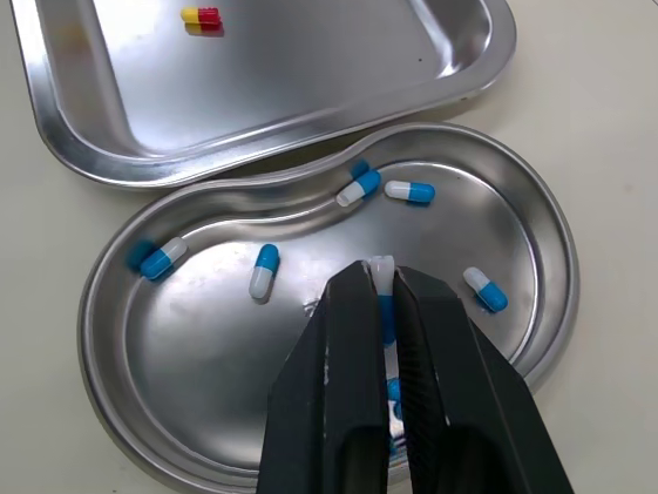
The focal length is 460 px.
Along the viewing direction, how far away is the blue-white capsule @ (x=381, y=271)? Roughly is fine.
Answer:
It's 10 cm away.
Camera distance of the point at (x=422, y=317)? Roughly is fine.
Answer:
Somewhere near 7 cm.
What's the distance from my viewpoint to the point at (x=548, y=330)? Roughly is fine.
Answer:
16 cm.
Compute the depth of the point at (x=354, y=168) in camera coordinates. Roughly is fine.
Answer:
Looks like 19 cm.
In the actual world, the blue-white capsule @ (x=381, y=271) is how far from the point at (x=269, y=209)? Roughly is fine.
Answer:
They're about 9 cm apart.
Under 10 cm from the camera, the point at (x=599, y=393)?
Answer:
No
